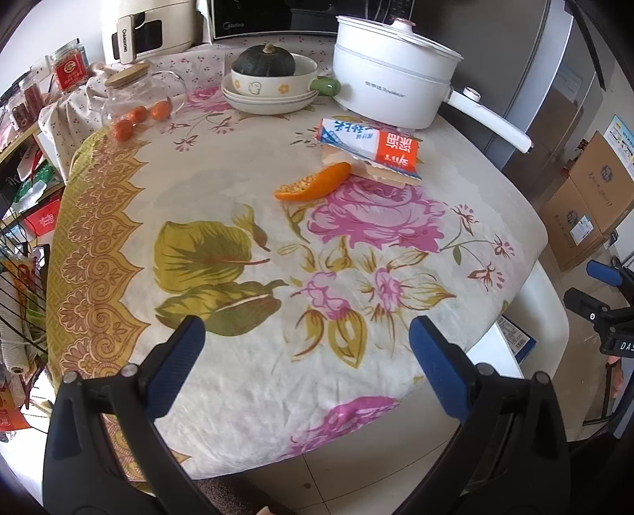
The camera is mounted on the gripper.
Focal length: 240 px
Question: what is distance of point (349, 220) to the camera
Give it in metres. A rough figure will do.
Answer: Approximately 0.26 m

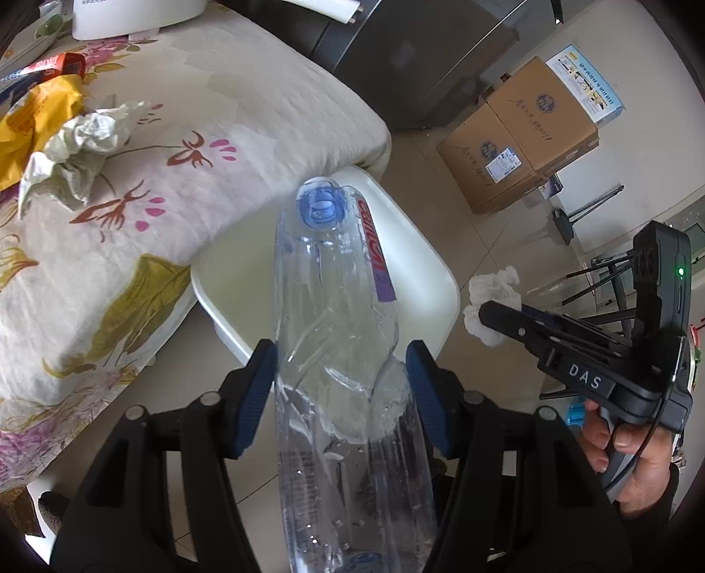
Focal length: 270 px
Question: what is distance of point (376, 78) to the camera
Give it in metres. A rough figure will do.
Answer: Approximately 0.45 m

